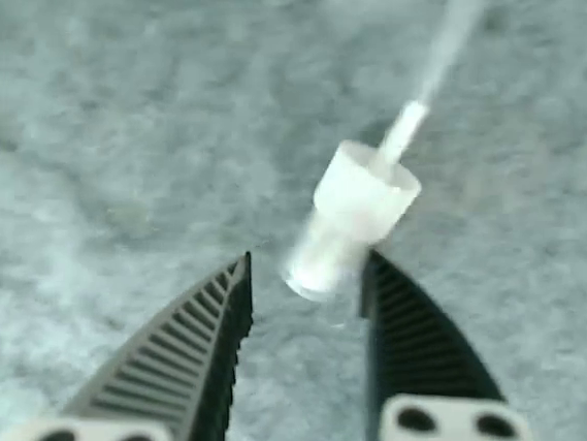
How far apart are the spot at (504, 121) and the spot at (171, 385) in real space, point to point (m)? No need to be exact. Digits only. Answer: 0.10
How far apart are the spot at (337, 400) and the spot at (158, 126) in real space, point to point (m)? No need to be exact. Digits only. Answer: 0.11
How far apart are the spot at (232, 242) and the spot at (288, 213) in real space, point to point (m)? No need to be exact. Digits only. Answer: 0.02
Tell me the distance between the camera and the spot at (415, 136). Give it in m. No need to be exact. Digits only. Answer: 0.12
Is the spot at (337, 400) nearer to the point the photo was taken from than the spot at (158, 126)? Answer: No.
